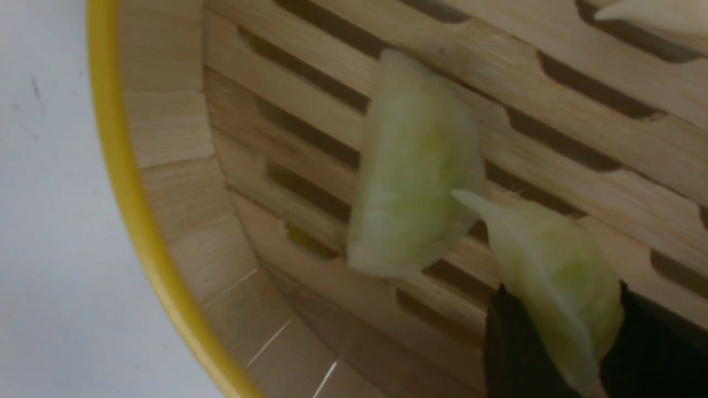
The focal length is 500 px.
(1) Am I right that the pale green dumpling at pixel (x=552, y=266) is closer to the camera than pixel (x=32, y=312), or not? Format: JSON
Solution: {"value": true}
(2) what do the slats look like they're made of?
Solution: Bamboo or wood
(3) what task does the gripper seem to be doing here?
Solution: It seems to be picking up or placing a dumpling in a steamer basket.
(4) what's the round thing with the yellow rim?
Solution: A steamer basket
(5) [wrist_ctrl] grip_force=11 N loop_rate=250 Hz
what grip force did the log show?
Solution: The log showed a grip force of 11 N.
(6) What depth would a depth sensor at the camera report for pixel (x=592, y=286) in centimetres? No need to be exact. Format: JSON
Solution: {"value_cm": 10}
